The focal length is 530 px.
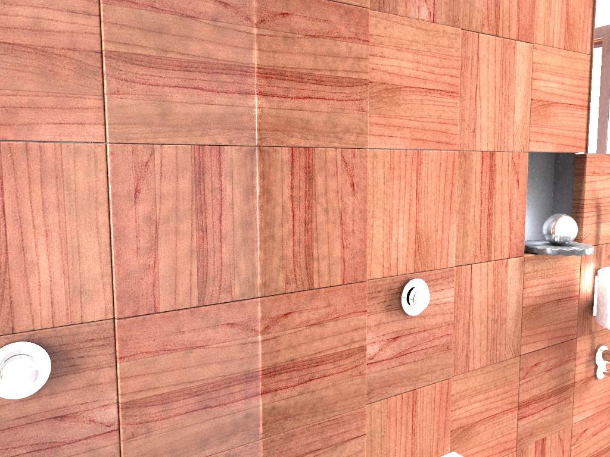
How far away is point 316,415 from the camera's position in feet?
3.15

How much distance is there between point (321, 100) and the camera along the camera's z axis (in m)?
0.88

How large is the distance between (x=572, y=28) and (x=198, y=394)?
2.95 ft

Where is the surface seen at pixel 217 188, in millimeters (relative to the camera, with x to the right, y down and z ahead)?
(-173, -78, 1045)

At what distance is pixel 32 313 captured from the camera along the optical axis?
892 mm

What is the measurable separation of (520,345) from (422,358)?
0.53 feet

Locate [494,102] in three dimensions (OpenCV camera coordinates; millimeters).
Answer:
(215, -143, 600)

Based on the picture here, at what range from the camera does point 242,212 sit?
3.54 ft

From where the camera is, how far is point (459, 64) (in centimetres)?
64

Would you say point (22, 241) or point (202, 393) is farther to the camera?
point (202, 393)

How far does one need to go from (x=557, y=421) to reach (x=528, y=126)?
1.04 ft

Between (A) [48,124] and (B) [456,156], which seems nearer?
(B) [456,156]

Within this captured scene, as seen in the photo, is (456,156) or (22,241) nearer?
(456,156)

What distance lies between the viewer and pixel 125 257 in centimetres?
96

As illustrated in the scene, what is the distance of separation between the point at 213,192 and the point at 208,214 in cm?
4

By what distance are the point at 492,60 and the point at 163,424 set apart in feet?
2.84

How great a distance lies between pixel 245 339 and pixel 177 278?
0.20 metres

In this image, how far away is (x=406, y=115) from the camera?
72cm

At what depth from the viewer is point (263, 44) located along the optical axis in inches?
40.8

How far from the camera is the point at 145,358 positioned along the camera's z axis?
100cm

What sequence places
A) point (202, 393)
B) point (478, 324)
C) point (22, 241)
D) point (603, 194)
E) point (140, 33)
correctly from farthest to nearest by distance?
1. point (202, 393)
2. point (140, 33)
3. point (22, 241)
4. point (478, 324)
5. point (603, 194)

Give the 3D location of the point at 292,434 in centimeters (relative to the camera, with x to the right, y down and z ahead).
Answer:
(-2, 40, 104)

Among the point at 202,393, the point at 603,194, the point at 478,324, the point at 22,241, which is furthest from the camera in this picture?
the point at 202,393
